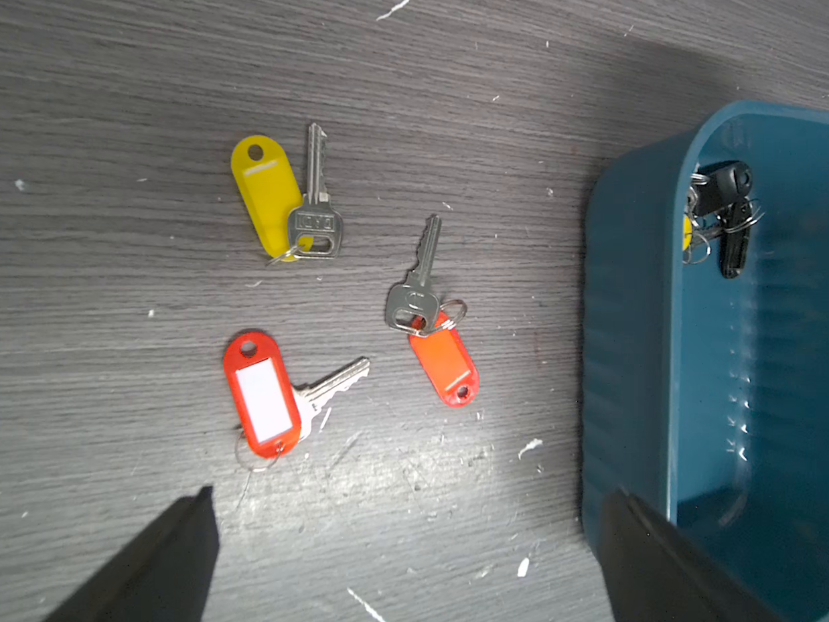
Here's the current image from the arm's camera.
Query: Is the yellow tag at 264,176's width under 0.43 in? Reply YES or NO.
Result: NO.
